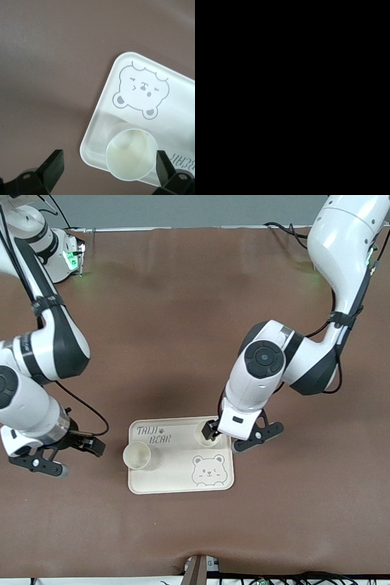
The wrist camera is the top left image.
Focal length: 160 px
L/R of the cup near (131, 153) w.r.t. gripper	right
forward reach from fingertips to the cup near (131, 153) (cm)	11.3
